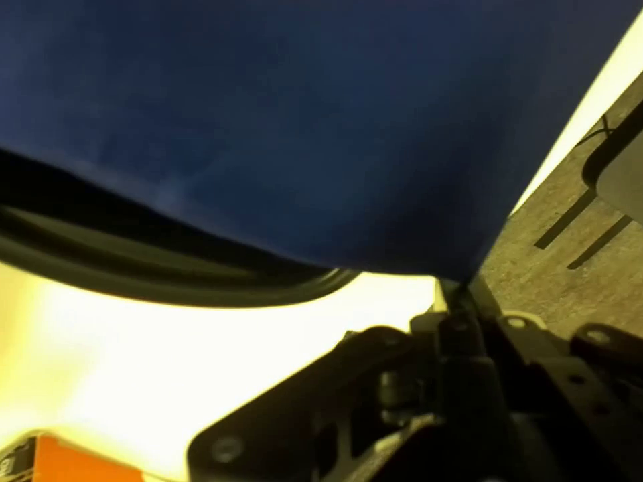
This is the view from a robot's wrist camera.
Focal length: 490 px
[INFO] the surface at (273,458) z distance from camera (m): 0.088
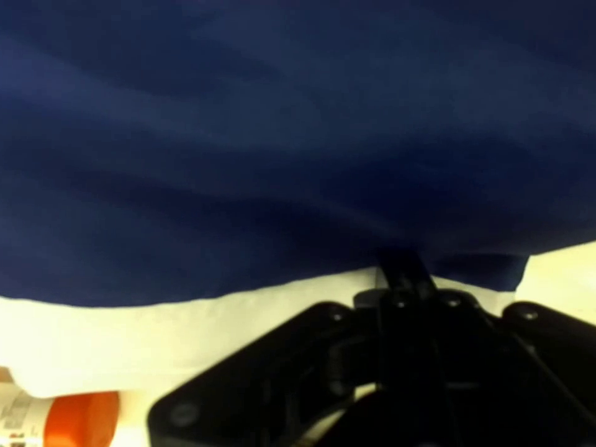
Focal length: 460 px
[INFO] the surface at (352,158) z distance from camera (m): 0.147
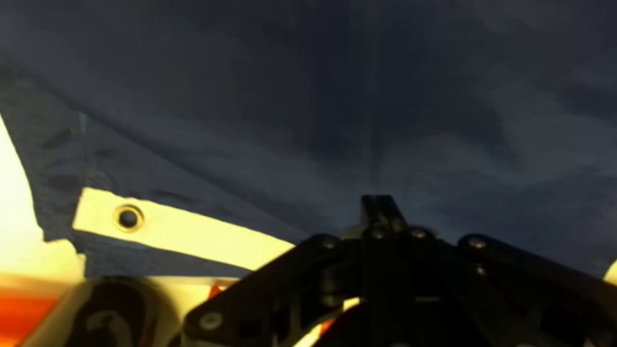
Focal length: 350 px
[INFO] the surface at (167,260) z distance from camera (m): 0.302
